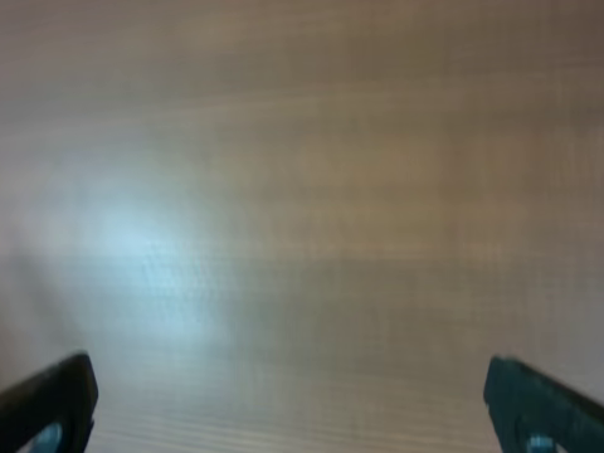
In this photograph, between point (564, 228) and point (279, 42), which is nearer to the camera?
point (564, 228)

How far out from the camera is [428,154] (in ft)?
1.032

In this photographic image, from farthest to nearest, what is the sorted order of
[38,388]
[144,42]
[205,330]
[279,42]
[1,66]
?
[1,66]
[144,42]
[279,42]
[205,330]
[38,388]

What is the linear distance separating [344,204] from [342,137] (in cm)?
5.8

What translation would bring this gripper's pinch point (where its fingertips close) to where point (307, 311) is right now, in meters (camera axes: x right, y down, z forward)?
(0.005, 0.029, 0.209)

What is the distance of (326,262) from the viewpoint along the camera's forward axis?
310 millimetres

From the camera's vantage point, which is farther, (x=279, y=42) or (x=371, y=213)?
(x=279, y=42)

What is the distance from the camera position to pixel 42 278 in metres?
0.369

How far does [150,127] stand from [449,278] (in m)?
0.297

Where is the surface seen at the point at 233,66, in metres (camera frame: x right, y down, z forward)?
(-0.065, -0.151, 0.383)

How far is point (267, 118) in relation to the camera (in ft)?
1.173

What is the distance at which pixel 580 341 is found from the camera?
0.845 ft

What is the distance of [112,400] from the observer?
1.051 ft

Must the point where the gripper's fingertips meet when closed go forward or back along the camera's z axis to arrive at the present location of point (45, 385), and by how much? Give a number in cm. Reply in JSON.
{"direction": "back", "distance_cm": 2.0}

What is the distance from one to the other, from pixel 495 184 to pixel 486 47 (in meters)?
0.118

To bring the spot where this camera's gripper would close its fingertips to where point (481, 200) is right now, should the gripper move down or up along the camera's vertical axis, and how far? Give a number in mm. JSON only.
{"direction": "up", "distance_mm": 53}

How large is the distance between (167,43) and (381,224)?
28.8 centimetres

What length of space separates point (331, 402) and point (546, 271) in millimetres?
171

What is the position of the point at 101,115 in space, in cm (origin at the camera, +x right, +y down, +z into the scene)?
(-20.1, -11.2, 40.6)

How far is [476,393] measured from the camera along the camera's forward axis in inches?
10.38

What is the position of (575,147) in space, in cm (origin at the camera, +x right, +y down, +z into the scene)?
(19.6, -5.6, 29.0)

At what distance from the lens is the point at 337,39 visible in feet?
1.190

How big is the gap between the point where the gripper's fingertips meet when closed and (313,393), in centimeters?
20.9

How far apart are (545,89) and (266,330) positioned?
0.913ft

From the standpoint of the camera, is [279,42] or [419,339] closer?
[419,339]

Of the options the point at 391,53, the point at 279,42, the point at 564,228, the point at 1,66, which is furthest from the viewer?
the point at 1,66

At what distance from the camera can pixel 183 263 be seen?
0.339m
